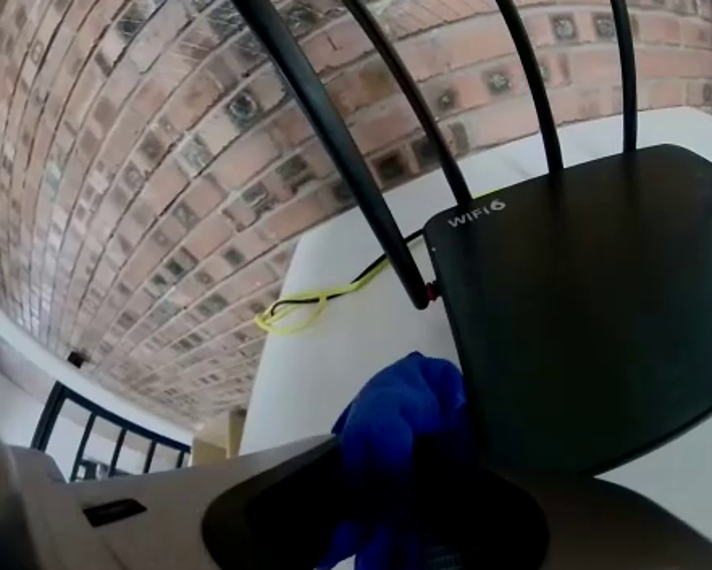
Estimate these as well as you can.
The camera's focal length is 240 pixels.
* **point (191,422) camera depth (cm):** 123.2
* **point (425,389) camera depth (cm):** 9.8
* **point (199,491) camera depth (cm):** 4.4
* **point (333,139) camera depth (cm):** 10.0
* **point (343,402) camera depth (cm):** 16.3
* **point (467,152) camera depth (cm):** 33.2
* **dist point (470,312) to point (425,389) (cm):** 4.3
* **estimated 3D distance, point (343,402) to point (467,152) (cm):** 38.0
